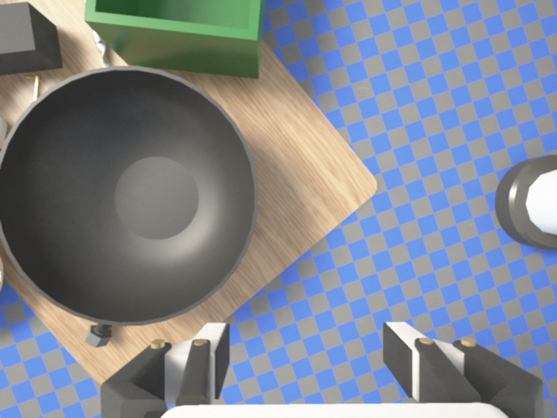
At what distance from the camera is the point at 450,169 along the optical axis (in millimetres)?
310

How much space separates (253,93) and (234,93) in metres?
0.018

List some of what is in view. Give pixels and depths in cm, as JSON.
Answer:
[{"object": "hex key", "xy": [37, 83], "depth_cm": 28.7}, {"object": "bolt", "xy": [98, 335], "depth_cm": 28.0}, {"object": "block", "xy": [27, 40], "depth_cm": 25.5}, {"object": "bowl", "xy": [126, 196], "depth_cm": 29.2}]

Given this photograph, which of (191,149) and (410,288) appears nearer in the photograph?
(191,149)

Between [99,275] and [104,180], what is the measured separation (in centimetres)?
8.5

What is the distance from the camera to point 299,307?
0.306 metres

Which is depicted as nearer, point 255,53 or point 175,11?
point 255,53

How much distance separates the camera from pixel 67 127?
0.257 m

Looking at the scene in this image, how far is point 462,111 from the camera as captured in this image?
0.310 meters

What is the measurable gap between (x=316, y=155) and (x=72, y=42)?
250 mm

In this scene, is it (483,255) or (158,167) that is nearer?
(158,167)

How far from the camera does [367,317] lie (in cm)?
30.9

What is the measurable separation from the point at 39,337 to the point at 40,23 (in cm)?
28.0

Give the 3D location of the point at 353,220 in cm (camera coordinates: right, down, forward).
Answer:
(7.4, 1.2, 30.7)

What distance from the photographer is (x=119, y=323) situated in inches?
9.16

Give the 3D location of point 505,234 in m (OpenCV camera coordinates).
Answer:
(0.227, 0.025, 0.314)

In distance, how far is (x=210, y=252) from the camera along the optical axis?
280 millimetres

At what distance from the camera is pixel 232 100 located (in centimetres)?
29.8
